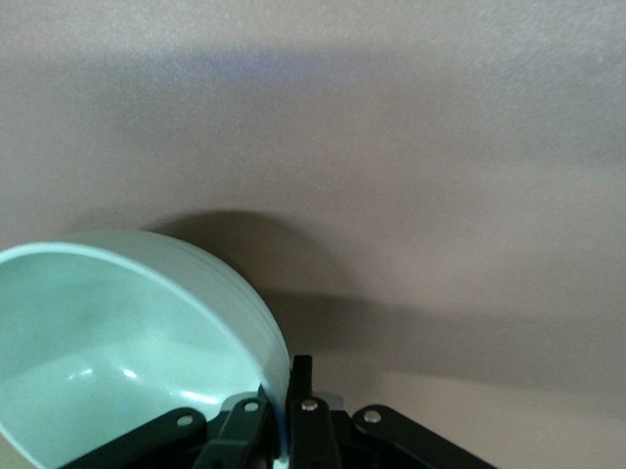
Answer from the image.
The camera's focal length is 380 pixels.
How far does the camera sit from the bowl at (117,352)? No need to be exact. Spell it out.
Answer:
Seventeen centimetres.
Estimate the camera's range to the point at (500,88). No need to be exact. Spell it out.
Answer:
Twelve centimetres.
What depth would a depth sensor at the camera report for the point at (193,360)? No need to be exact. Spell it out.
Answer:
Eighteen centimetres.
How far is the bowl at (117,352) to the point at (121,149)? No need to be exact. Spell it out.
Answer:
Nine centimetres.
